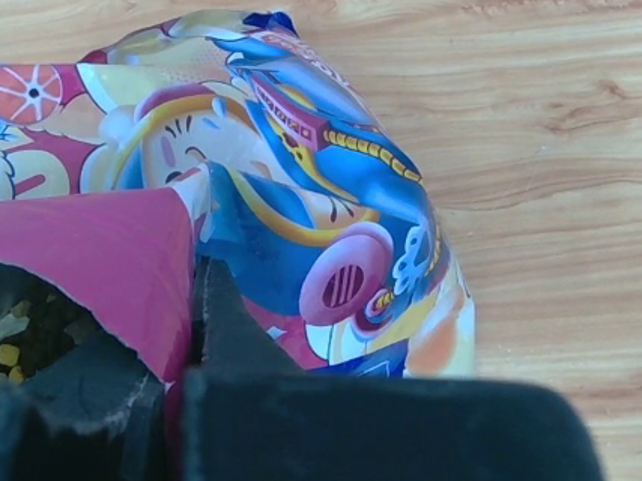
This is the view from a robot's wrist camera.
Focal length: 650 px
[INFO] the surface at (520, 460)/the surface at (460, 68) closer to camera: the surface at (520, 460)
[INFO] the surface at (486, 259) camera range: 42.5 centimetres
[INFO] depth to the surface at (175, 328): 9.5 centimetres
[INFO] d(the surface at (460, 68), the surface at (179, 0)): 19.2 centimetres
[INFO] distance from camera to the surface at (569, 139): 43.3 centimetres
